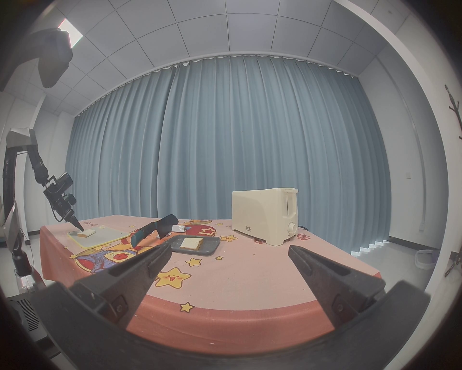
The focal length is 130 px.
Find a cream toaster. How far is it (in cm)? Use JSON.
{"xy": [267, 215], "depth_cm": 34.3}
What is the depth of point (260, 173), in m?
1.203
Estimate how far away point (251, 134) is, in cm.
122.0
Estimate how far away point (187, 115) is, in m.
1.298
